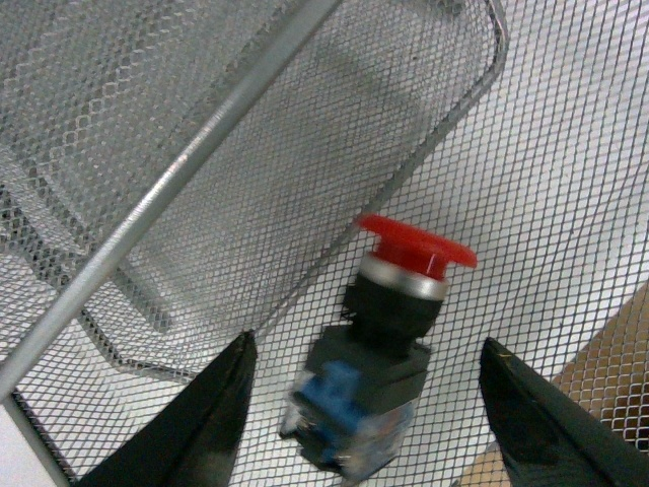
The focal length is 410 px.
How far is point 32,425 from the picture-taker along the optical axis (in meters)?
0.126

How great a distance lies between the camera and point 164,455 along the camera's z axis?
63 millimetres

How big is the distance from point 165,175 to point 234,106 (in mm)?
21

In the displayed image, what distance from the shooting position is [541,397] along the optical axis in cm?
7.7

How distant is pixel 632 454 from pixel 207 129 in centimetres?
9.9

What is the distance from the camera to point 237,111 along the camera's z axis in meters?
0.088

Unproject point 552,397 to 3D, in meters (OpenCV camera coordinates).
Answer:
(0.044, 0.029, 0.077)

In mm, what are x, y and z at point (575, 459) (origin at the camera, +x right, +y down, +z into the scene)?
(42, 35, 67)

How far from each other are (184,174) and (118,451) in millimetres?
55

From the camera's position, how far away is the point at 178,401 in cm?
7.5

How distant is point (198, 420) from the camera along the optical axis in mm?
70

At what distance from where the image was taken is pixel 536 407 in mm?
76

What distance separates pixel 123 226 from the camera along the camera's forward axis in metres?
0.092

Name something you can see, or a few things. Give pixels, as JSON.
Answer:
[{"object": "button", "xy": [379, 344]}]
